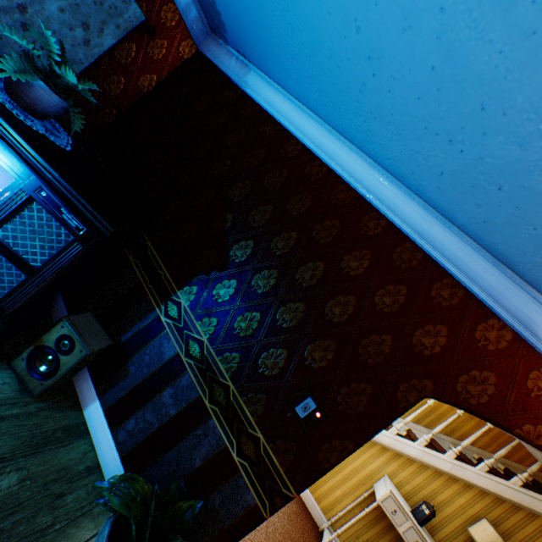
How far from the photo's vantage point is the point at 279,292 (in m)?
2.19

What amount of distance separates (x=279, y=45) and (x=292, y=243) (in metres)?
1.59

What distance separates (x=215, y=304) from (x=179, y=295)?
37 centimetres

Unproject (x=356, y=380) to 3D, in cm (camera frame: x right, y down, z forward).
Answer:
(58, 75, 186)

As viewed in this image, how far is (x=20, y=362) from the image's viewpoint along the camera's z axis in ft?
6.86

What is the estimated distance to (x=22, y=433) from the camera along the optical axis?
186 cm

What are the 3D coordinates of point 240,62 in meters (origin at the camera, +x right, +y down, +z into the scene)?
(-0.33, -2.26, 2.94)

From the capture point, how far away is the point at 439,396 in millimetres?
1711

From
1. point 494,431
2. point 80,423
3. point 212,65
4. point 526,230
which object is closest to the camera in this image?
point 526,230

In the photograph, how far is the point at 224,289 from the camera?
2322 millimetres

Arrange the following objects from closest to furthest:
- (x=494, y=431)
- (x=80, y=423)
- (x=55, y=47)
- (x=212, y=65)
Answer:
1. (x=55, y=47)
2. (x=80, y=423)
3. (x=212, y=65)
4. (x=494, y=431)

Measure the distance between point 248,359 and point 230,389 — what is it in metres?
0.26

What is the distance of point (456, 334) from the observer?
5.85ft

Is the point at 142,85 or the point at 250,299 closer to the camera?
the point at 250,299

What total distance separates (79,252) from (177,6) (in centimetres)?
293

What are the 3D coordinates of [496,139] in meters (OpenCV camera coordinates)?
(1.01, -0.59, 1.21)

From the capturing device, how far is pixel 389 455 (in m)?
4.35

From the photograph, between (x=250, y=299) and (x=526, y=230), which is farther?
(x=250, y=299)

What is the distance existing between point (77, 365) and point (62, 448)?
1.93ft

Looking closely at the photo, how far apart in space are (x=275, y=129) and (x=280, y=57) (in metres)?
0.56

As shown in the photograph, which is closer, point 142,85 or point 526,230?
point 526,230

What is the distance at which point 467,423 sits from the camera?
18.0 ft

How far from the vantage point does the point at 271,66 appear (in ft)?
8.26
